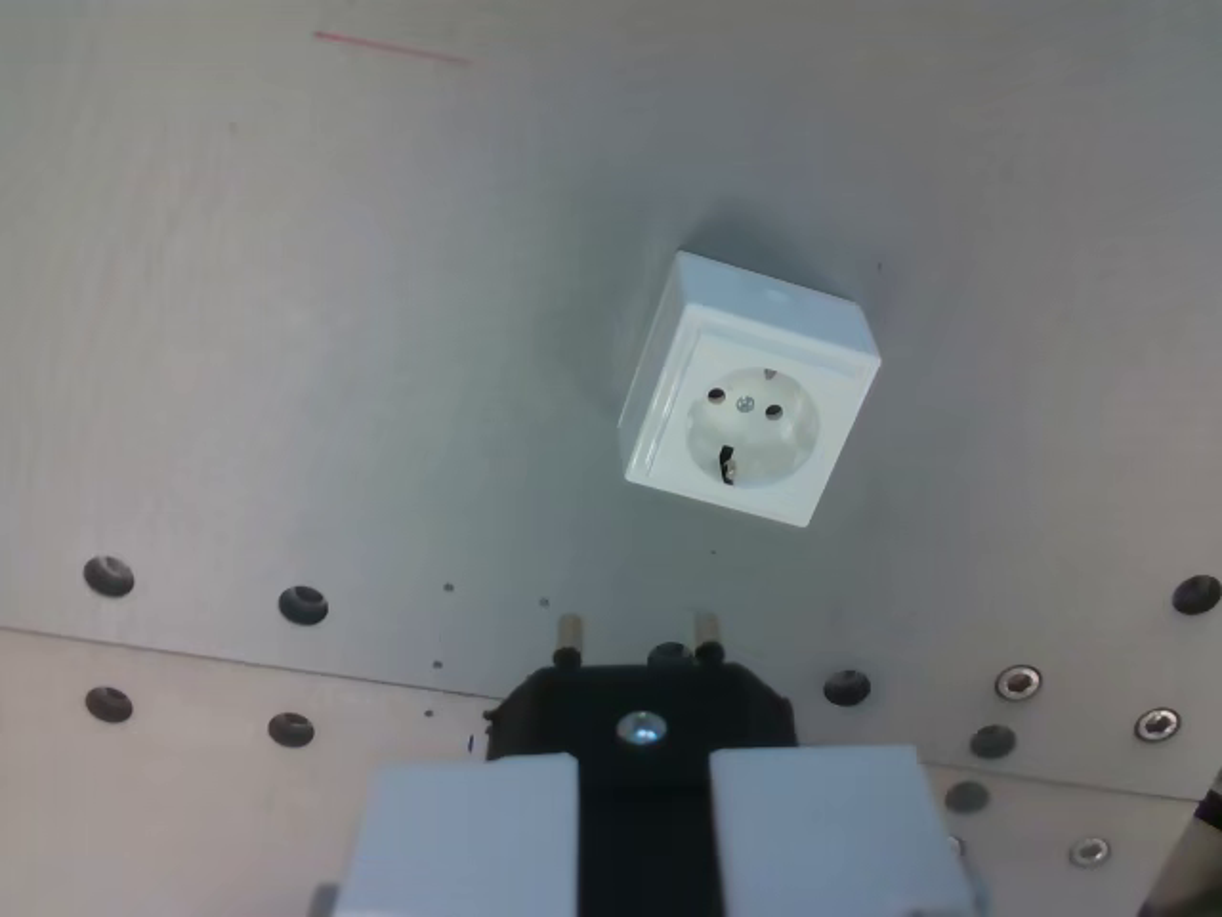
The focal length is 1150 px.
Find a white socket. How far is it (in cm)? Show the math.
Pixel: (757, 367)
Opposite edges: (716, 502), (782, 283)
Size in the image = √((782 - 716)² + (502 - 283)²) = 229 px
Physical size ≈ 7.2 cm
Distance = focal length · physical size / size in the image = 1150 · 7.2 / 229 = 36.2 cm
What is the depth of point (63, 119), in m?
0.353
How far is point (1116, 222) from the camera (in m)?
0.366
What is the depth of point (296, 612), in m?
0.433
